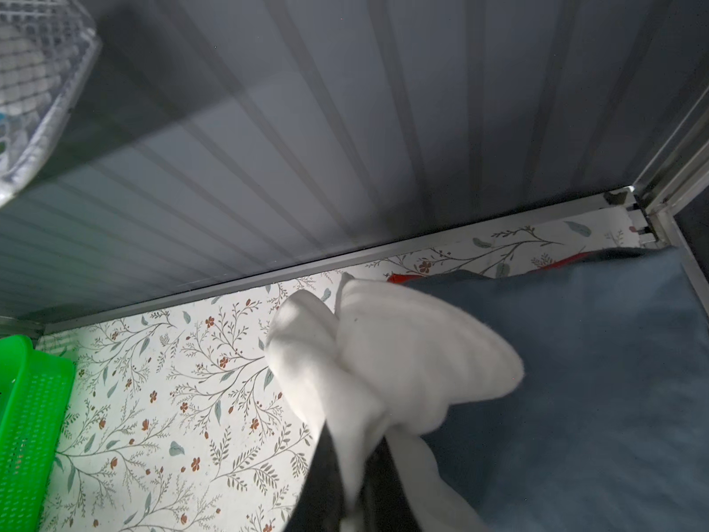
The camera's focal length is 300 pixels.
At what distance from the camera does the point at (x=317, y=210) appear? 368 mm
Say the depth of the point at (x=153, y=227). 380 mm
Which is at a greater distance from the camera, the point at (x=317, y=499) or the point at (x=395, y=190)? the point at (x=395, y=190)
